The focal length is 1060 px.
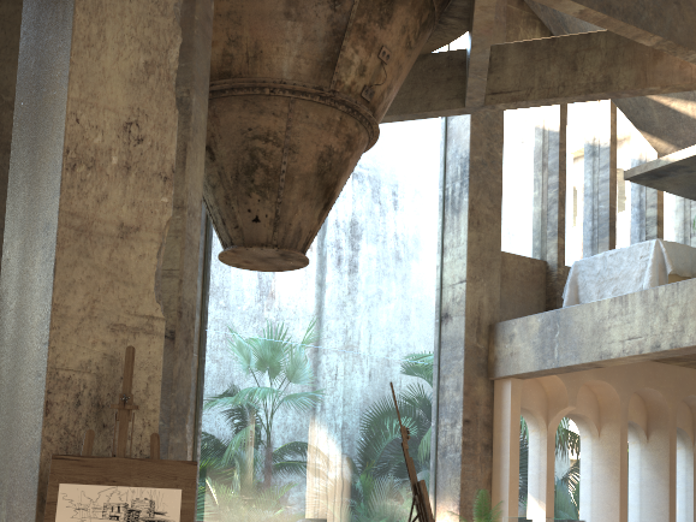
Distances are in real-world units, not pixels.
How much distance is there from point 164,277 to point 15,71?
296 centimetres

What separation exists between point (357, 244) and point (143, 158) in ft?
172

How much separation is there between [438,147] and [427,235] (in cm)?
496

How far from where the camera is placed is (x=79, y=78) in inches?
224

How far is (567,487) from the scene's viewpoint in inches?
2169

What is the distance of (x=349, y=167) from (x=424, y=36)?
4.70 ft

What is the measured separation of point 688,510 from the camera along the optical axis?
15.4 metres

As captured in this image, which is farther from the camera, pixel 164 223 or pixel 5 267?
pixel 5 267

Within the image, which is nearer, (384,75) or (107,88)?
(107,88)

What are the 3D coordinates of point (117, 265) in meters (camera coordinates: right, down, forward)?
(-1.22, 0.02, 5.57)

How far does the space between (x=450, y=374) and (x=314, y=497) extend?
4193cm

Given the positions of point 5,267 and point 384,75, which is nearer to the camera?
point 5,267

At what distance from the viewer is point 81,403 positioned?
5303 millimetres

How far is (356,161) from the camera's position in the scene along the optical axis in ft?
32.3

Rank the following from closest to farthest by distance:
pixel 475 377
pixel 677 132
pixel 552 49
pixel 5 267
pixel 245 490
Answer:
1. pixel 5 267
2. pixel 552 49
3. pixel 475 377
4. pixel 677 132
5. pixel 245 490

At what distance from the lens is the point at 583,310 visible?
12.4m

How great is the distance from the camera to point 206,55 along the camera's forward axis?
7961 millimetres

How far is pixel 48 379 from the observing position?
5240mm

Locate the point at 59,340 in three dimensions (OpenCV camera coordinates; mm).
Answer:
(-1465, 403, 5310)

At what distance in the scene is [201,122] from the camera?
7.81 m

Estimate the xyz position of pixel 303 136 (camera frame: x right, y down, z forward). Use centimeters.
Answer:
(-38, -104, 916)

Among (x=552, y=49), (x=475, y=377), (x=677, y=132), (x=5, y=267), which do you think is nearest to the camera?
(x=5, y=267)

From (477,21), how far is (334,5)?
1346mm
